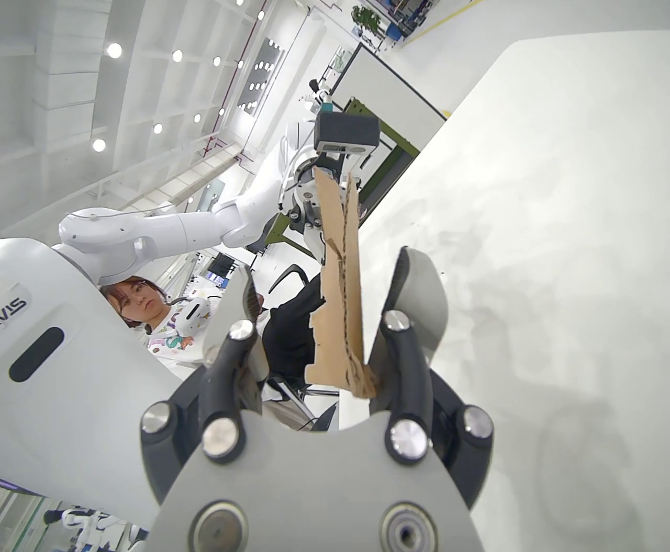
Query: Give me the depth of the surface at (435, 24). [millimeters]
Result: approximately 2244 mm
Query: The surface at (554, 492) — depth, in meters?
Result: approximately 0.145 m
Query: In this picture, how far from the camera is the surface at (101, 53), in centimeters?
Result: approximately 309.5 cm
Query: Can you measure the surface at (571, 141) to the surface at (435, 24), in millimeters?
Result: approximately 3022 mm
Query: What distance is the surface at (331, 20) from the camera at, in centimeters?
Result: approximately 401.6 cm
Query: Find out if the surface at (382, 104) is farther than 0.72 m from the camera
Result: yes
